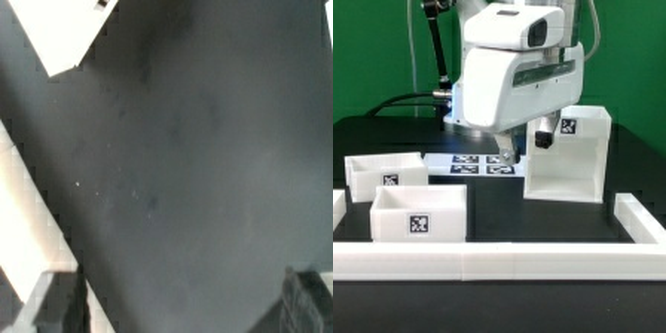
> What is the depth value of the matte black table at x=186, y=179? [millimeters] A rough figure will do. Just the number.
180
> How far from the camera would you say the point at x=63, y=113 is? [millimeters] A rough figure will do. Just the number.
167
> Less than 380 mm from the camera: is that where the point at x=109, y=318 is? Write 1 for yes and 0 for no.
1
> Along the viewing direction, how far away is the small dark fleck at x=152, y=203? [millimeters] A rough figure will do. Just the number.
181
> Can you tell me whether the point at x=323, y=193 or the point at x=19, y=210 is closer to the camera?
point at x=19, y=210
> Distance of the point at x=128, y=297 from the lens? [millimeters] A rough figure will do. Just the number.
193
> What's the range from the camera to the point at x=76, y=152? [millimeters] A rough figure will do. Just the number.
172
